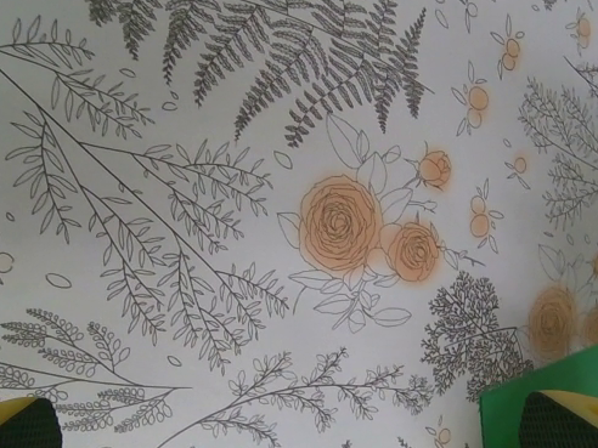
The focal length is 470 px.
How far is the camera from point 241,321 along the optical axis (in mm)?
175

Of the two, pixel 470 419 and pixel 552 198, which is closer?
pixel 470 419

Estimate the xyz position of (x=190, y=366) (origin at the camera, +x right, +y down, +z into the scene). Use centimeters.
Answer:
(-3.9, 5.1, 16.6)

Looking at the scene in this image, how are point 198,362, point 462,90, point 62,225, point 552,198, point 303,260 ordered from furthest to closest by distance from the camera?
point 552,198 → point 462,90 → point 303,260 → point 198,362 → point 62,225

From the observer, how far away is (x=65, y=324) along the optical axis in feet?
0.480

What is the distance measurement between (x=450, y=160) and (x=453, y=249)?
42 millimetres

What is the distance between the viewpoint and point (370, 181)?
203 mm

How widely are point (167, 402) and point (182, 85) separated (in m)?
0.111

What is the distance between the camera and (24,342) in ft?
0.462

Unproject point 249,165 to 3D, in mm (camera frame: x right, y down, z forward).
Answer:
(-19, -22, 177)

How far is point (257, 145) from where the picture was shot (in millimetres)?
178

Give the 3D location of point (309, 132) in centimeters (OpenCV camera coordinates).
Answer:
(0.4, -3.6, 18.9)

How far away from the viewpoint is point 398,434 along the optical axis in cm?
21.0

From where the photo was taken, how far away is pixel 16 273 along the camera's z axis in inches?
5.52

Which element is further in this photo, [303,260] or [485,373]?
[485,373]

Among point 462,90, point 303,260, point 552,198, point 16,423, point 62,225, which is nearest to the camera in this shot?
point 16,423

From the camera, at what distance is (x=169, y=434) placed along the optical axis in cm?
16.2

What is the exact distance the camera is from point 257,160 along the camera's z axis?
178 mm

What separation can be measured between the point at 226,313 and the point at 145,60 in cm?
9.3

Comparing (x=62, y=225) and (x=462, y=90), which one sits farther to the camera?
(x=462, y=90)

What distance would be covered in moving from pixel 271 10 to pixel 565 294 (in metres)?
0.216

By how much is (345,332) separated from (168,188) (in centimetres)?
9.3
